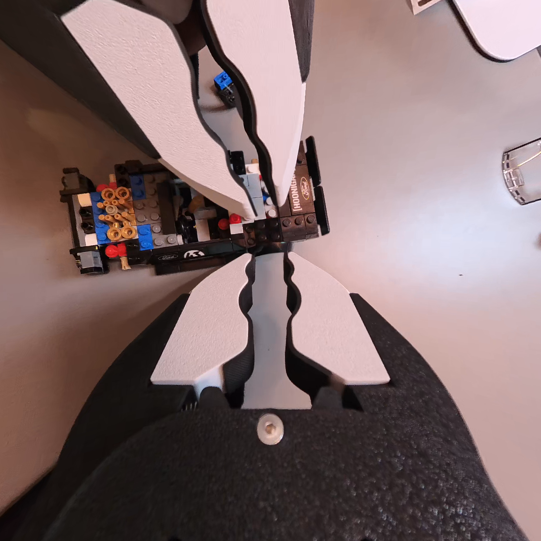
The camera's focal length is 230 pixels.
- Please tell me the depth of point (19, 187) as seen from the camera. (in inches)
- 6.2 in
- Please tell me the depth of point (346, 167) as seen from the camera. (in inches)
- 7.1 in
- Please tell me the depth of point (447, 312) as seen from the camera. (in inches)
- 7.2 in
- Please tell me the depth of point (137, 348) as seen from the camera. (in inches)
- 2.8 in
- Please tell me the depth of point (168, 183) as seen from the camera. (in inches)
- 5.6 in
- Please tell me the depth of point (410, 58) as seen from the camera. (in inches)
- 7.5 in
